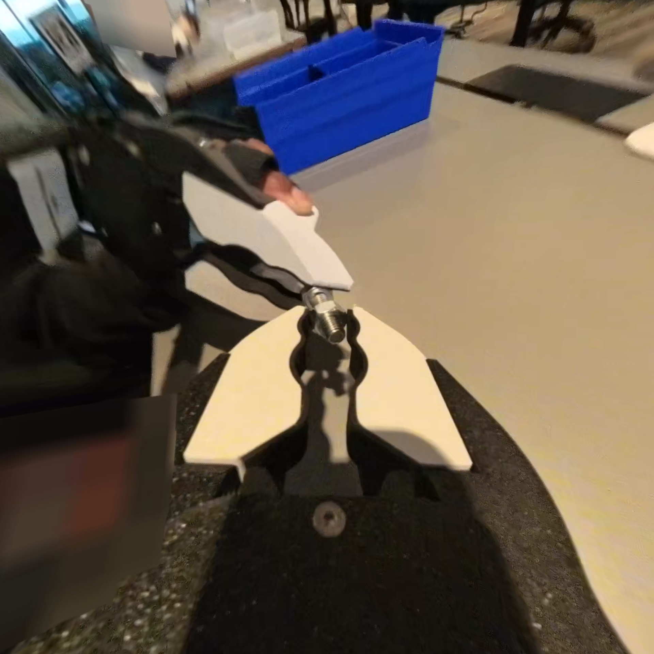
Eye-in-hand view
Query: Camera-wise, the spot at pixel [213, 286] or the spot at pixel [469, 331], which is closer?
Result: the spot at pixel [213, 286]
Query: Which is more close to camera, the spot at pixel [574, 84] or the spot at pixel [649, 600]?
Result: the spot at pixel [649, 600]
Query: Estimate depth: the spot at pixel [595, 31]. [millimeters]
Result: 2438 millimeters
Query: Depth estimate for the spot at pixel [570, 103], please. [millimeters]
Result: 386 millimeters
